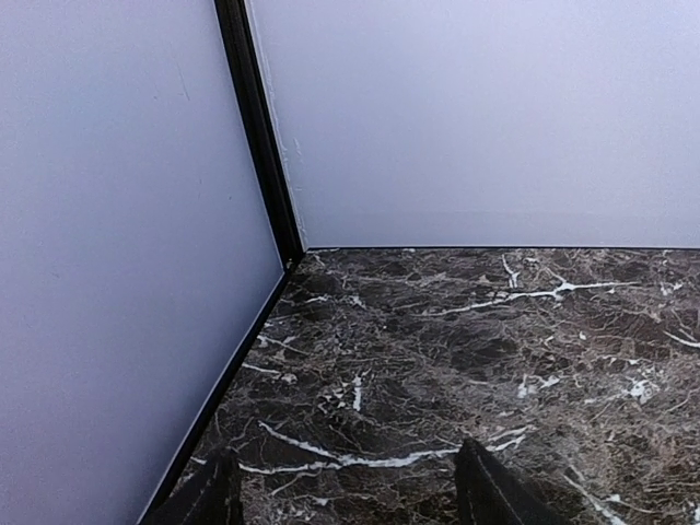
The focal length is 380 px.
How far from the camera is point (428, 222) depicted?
1.726ft

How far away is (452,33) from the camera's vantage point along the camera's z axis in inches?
14.92

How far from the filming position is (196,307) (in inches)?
15.41

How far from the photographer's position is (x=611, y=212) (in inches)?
17.07

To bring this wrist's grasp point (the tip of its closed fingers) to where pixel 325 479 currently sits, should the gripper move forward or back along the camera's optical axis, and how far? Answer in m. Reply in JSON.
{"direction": "forward", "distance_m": 0.166}

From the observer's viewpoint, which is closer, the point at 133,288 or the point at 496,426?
the point at 496,426

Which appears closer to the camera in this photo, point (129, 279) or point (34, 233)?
point (34, 233)

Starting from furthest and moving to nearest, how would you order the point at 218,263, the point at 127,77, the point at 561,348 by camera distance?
the point at 218,263 > the point at 561,348 > the point at 127,77

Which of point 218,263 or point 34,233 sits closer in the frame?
point 34,233

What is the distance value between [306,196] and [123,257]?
1.029ft

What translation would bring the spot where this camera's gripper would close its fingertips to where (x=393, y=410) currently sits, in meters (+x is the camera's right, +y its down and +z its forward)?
(0.042, 0.072, 0.212)

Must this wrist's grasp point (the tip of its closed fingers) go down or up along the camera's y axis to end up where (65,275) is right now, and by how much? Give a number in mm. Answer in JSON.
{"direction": "up", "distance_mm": 46}

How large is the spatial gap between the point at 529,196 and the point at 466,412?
1.043ft

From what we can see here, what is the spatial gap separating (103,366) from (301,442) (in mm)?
179

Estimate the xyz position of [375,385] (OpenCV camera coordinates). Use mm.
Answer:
(32, 111, 332)

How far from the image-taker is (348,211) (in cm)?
55.2

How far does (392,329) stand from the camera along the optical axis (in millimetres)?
391

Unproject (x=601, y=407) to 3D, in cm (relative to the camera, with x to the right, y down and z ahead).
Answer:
(22.3, 12.3, 25.2)

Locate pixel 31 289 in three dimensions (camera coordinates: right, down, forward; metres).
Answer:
(-0.218, 0.018, 0.201)

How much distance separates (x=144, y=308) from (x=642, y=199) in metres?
0.632

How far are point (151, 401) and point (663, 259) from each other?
644 mm

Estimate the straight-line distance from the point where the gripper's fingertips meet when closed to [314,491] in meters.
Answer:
0.200

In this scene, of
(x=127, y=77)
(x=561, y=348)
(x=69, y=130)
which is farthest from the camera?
(x=561, y=348)

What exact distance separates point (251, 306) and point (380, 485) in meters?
0.315

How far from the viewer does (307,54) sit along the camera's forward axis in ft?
1.435

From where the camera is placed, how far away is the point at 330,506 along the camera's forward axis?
9.34 inches

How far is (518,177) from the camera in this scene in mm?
453
